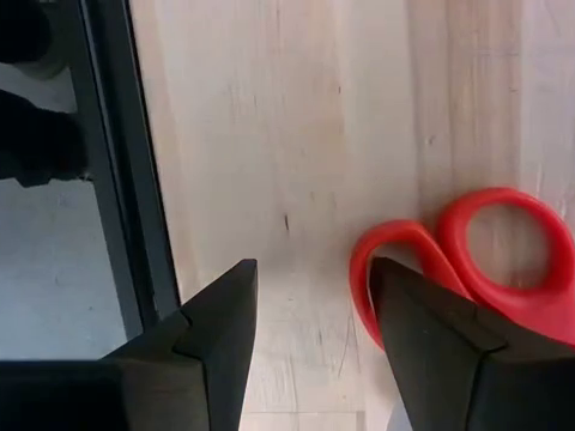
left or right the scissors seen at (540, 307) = right
